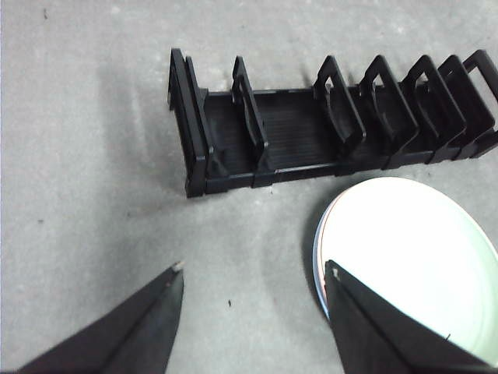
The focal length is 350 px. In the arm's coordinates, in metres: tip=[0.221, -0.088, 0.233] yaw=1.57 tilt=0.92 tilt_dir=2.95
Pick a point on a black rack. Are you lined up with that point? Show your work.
Black rack: at (246, 138)
Where the gripper would land if lowered straight down: (197, 347)
Error right in the picture ≈ 0.034 m
Error up in the picture ≈ 0.210 m
Picture right, in the arm's axes = (cos(yaw), sin(yaw)) = (cos(1.57), sin(1.57)) = (0.001, 1.000)
Picture up, in the arm's axes = (-sin(yaw), cos(yaw)) = (-1.000, 0.001)
Move = error right × picture right + error up × picture up = 0.034 × (0.001, 1.000) + 0.210 × (-1.000, 0.001) = (-0.210, 0.034) m
Target = tip + move = (0.221, -0.088) + (-0.210, 0.034) = (0.011, -0.054) m
Length of the move = √((-0.210)² + 0.034²) = 0.213 m
Lined up (within 0.02 m)? 0.213 ≥ 0.02, so no
